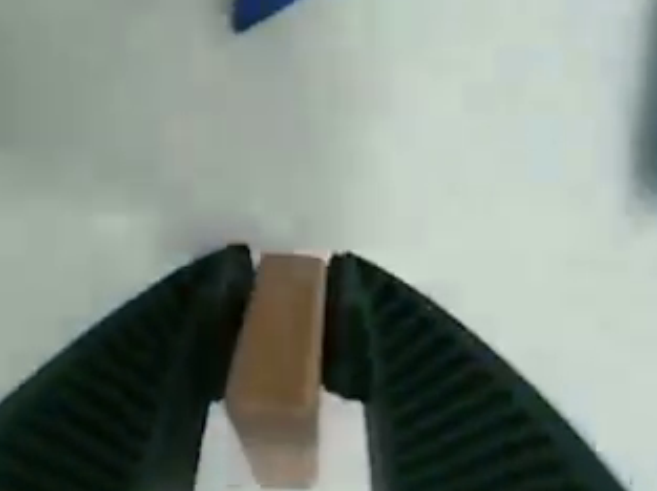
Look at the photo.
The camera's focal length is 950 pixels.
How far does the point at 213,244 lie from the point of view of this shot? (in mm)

141

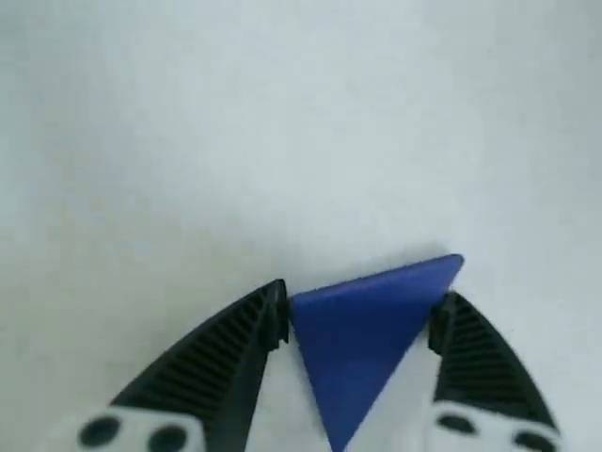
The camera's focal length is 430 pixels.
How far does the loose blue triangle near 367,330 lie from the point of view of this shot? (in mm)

117

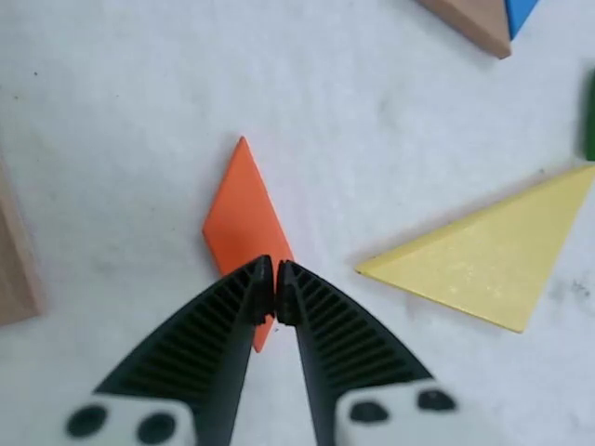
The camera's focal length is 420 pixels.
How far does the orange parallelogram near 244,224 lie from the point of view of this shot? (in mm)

153

